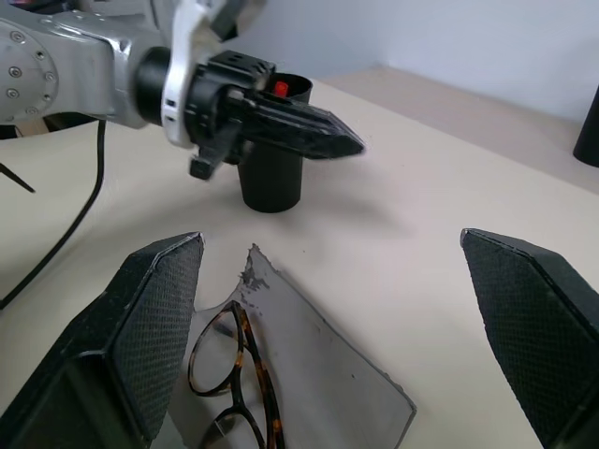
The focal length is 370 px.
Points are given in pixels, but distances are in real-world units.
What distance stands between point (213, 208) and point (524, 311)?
31.7cm

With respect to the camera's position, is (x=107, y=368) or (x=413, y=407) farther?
(x=413, y=407)

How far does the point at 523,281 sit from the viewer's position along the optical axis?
0.07m

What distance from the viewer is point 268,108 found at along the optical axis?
0.23 metres

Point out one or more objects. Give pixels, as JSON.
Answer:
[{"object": "cup", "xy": [272, 151]}]

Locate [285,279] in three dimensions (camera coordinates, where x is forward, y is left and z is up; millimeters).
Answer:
(283, 9, -42)

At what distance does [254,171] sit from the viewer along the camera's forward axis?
32.2 centimetres

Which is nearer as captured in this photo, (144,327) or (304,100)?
(144,327)

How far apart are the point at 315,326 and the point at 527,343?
183 millimetres

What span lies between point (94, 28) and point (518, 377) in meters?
0.26

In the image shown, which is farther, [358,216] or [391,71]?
[391,71]

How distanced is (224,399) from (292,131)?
0.16 metres

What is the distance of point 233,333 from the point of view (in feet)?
0.80

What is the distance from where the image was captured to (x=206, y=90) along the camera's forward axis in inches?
8.57

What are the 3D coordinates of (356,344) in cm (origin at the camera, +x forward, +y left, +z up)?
(23.3, -3.7, -7.6)

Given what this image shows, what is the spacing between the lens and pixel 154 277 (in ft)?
0.23

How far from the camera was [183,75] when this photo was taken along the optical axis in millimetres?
211

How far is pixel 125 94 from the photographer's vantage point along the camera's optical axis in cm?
22.6
